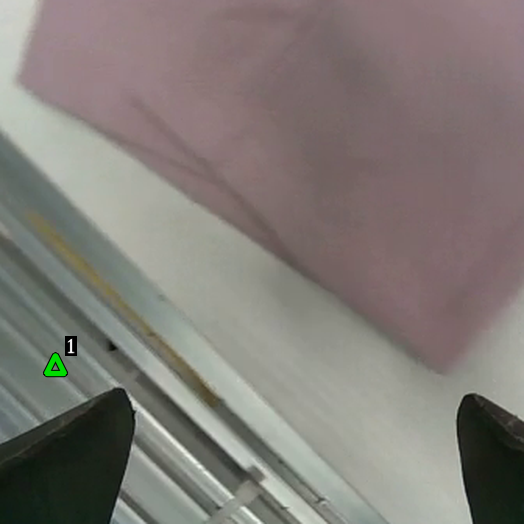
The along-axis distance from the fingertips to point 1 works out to 7 centimeters.
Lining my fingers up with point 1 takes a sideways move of 11 centimeters to the left.
